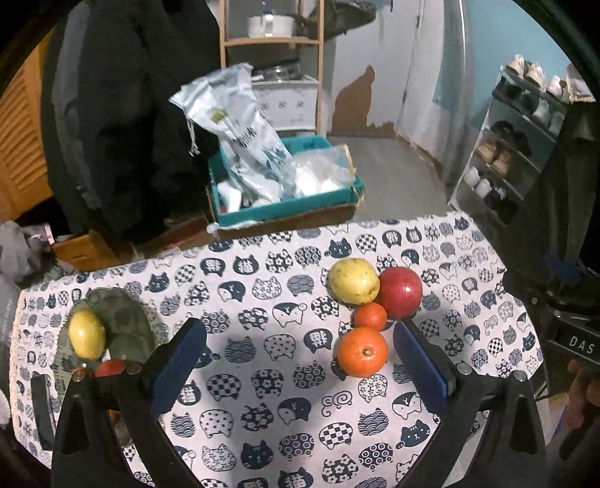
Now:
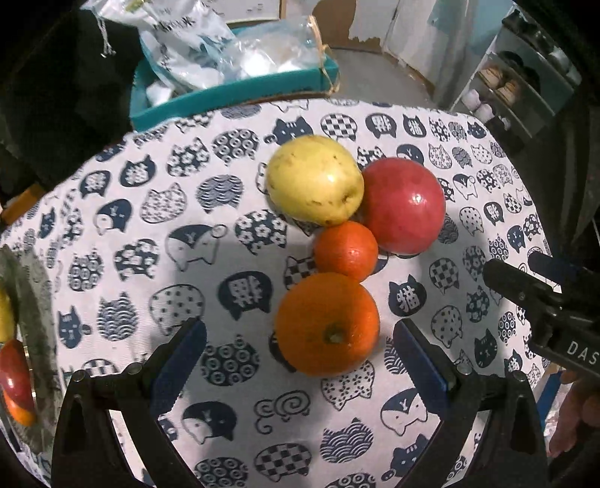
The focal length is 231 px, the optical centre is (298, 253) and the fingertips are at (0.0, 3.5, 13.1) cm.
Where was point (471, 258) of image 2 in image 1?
[449, 317]
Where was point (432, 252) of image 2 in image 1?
[421, 316]
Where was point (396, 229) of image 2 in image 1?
[396, 305]
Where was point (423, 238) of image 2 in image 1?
[411, 310]
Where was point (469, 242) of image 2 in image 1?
[448, 308]
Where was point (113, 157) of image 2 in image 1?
[224, 251]
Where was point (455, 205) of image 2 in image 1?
[439, 285]
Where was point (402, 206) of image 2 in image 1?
[399, 294]
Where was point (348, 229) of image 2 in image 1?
[371, 306]
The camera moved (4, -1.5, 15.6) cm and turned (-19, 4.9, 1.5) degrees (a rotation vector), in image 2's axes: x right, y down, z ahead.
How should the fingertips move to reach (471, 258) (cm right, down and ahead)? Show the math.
Same point in image 1: (449, 317)
Lens distortion: too large to triangulate
Estimated depth ~ 19.6 cm
Right of the camera ~ 18.6 cm
Down from the camera ~ 0.5 cm
From the fingertips = (right, down, depth) - fingertips = (18.6, 0.5, 19.6) - (0.0, 3.5, 13.1) = (18.6, -3.0, 6.5) cm
Would the fingertips close on that exact spot? no
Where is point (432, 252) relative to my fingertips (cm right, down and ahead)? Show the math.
Same point in image 1: (421, 316)
Lens distortion: too large to triangulate
Estimated depth ~ 19.3 cm
Right of the camera ~ 12.8 cm
Down from the camera ~ -0.1 cm
From the fingertips = (right, down, depth) - fingertips = (12.8, -0.1, 19.3) - (0.0, 3.5, 13.1) = (12.8, -3.6, 6.2) cm
Would the fingertips close on that exact spot? no
